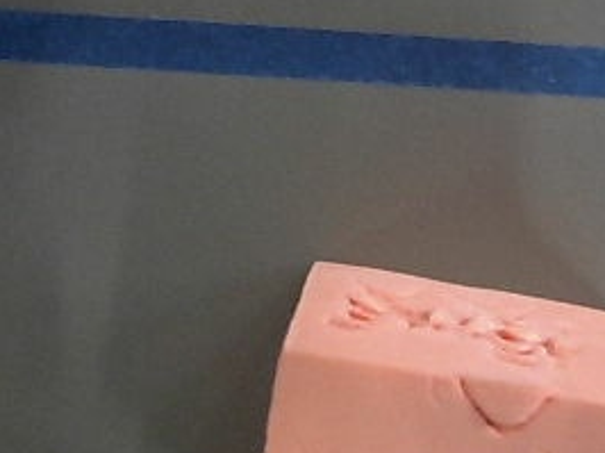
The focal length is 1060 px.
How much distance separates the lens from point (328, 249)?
8.30 inches

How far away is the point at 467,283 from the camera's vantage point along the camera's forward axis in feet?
0.686

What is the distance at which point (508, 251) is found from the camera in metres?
0.207

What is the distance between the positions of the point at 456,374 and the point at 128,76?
0.093 meters

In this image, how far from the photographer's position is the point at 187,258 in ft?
0.701

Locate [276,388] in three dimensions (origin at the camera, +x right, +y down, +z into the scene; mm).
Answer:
(-3, 23, 153)

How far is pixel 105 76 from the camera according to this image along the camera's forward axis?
0.209 metres

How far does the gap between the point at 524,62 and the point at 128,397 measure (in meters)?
0.103

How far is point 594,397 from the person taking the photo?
151 millimetres

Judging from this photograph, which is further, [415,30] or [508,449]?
[415,30]

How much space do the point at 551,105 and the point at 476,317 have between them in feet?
0.151

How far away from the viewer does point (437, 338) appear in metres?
0.169

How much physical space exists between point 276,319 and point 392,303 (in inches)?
1.39

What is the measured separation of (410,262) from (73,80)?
2.89 inches

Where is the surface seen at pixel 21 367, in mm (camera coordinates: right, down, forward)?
(-54, 27, 221)

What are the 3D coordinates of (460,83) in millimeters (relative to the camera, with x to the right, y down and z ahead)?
(30, -28, 202)

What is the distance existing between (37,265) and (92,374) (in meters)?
0.024

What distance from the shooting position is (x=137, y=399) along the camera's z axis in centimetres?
22.0

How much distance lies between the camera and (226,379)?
21.8 cm
